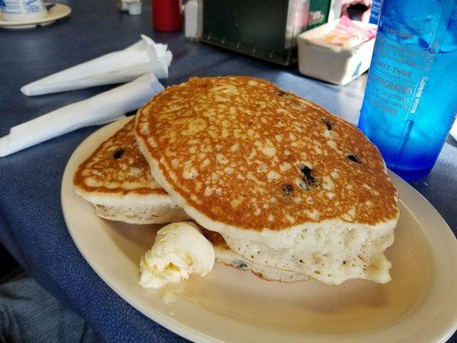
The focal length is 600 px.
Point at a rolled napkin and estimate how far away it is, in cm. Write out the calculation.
Position in the image: (108, 69)
Edge pixels: (21, 90), (170, 52)
Size in the image = sqrt((170 - 21)**2 + (90 - 52)**2) = 154 px
Actual size ~ 15.5 cm
Depth = focal length * actual size / size in the image = 600 * 15.5 / 154 = 60.4 cm
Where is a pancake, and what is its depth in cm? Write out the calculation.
Position in the image: (272, 177)
Edge pixels: (146, 105), (390, 243)
Size in the image = sqrt((390 - 146)**2 + (243 - 105)**2) = 280 px
Actual size ~ 18.3 cm
Depth = focal length * actual size / size in the image = 600 * 18.3 / 280 = 39.2 cm
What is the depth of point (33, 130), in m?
0.491
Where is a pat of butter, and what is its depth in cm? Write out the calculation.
Position in the image: (176, 255)
Edge pixels: (139, 282), (206, 238)
Size in the image = sqrt((206 - 139)**2 + (282 - 238)**2) = 80 px
Actual size ~ 4.8 cm
Depth = focal length * actual size / size in the image = 600 * 4.8 / 80 = 36.0 cm
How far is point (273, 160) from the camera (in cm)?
39.8
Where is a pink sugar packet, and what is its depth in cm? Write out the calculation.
Position in the image: (349, 33)
Edge pixels: (321, 38), (375, 33)
Size in the image = sqrt((375 - 321)**2 + (38 - 33)**2) = 54 px
Actual size ~ 5.7 cm
Depth = focal length * actual size / size in the image = 600 * 5.7 / 54 = 63.3 cm
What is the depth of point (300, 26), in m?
0.665
